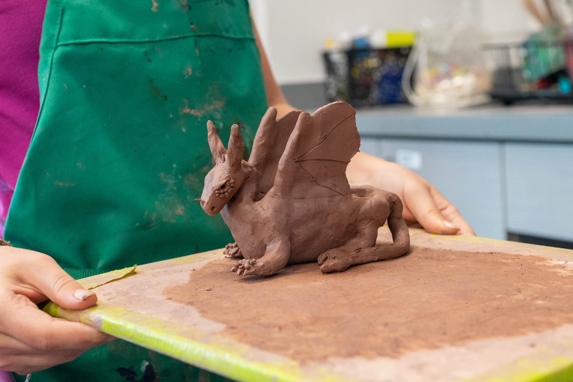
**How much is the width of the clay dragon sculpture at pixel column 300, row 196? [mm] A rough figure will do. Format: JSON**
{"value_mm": 204}

